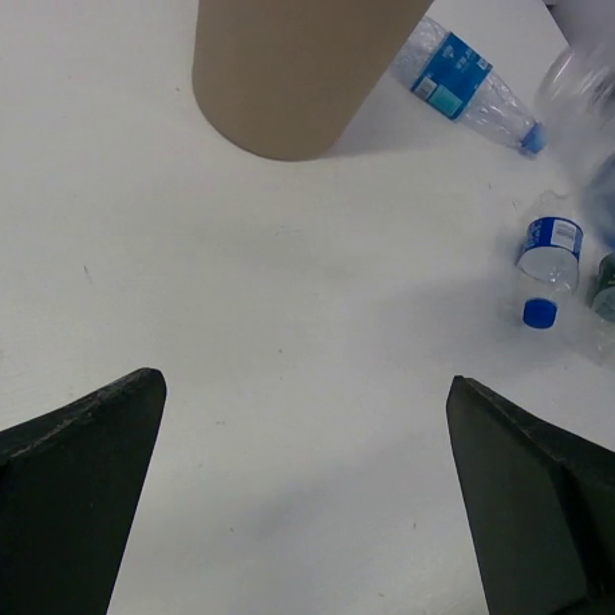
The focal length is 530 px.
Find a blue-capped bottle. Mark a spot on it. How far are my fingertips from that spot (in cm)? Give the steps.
Where the fingertips would meet: pixel (302, 385), depth ≈ 14.9 cm
Blue-capped bottle: pixel (436, 63), depth ≈ 59.2 cm
Ahead = object depth - fingertip depth = 59.2 - 14.9 = 44.3 cm
Right of the fingertips ≈ 13.2 cm
Down from the fingertips ≈ -31.4 cm
Distance = sqrt(ahead^2 + right^2 + down^2) = sqrt(44.3^2 + 13.2^2 + (-31.4)^2) = 55.9 cm
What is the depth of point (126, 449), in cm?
12.4
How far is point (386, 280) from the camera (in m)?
0.500
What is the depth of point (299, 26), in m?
0.359
